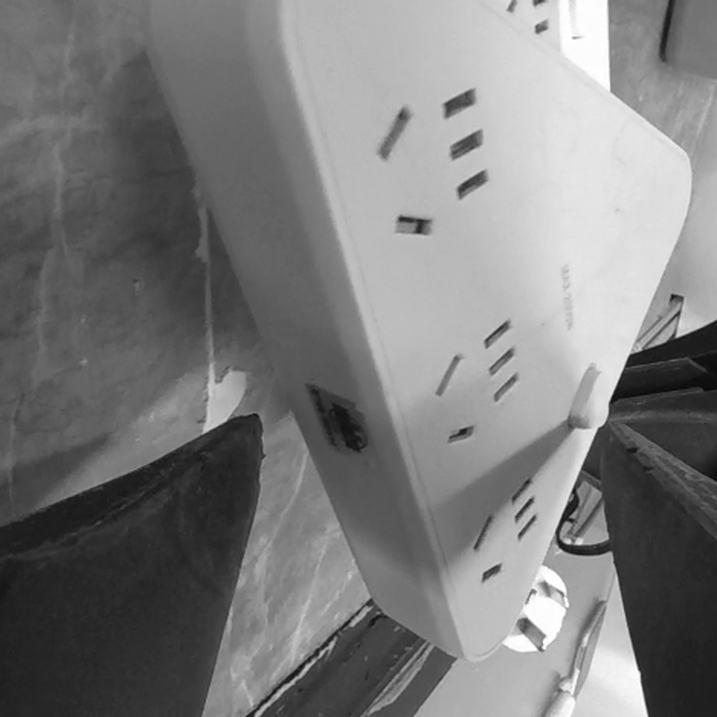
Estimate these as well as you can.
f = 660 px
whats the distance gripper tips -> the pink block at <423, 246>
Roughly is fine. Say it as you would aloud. Seven centimetres
